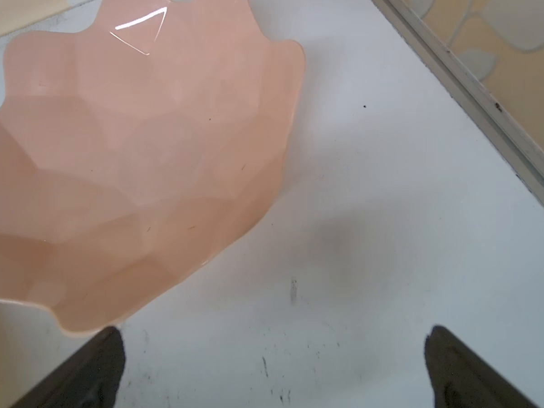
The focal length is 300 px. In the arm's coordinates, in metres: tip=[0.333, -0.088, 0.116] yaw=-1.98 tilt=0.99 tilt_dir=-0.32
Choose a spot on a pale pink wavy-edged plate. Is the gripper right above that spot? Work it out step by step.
Pale pink wavy-edged plate: pixel (130, 150)
Spot straight below the gripper: (293, 349)
Gap right in the image: about -0.133 m
Gap up in the image: about 0.140 m
Image right, in the arm's axes = (cos(yaw), sin(yaw)) = (cos(-1.98), sin(-1.98)) = (-0.398, -0.917)
Image up, in the arm's axes = (-sin(yaw), cos(yaw)) = (0.917, -0.398)
Move = gap right * image right + gap up * image up = -0.133 * (-0.398, -0.917) + 0.140 * (0.917, -0.398) = (0.181, 0.066) m
Goal = tip + move = (0.333, -0.088) + (0.181, 0.066) = (0.514, -0.022) m
Distance to move = sqrt(0.181^2 + 0.066^2) = 0.193 m
Lined up (within 0.02 m)? 0.193 >= 0.02, so no
